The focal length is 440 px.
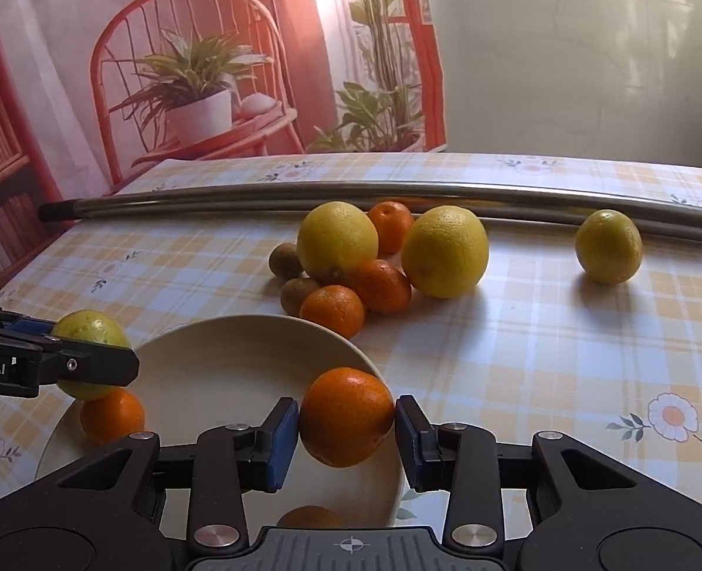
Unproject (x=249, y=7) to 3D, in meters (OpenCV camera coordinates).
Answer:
(-0.205, -0.570, 0.749)

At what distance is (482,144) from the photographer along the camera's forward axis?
1356 millimetres

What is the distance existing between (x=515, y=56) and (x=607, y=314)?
1213mm

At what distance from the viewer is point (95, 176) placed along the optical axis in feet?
2.30

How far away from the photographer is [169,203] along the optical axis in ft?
1.53

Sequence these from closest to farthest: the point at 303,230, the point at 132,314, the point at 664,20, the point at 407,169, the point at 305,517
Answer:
the point at 305,517 < the point at 303,230 < the point at 132,314 < the point at 407,169 < the point at 664,20

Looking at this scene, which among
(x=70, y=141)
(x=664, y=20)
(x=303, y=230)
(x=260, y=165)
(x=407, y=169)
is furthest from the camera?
(x=664, y=20)

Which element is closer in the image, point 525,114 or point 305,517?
point 305,517

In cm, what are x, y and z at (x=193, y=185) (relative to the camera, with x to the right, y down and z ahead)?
(-20.6, -13.3, 53.9)

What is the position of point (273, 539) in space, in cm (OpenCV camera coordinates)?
(-1.1, 3.7, 5.6)

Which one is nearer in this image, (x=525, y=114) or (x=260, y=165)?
(x=260, y=165)

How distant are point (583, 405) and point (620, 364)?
38 mm

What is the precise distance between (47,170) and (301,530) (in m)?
0.82

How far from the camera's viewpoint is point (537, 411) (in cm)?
19.8

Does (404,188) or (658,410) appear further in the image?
(404,188)

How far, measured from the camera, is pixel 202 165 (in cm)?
61.5

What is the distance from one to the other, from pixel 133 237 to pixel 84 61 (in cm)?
43.8

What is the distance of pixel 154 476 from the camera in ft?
0.26

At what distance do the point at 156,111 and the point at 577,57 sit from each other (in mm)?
1169

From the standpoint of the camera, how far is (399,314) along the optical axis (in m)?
0.27

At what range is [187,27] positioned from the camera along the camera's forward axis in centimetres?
69.3

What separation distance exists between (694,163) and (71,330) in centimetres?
162.2

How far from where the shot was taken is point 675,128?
1.06m
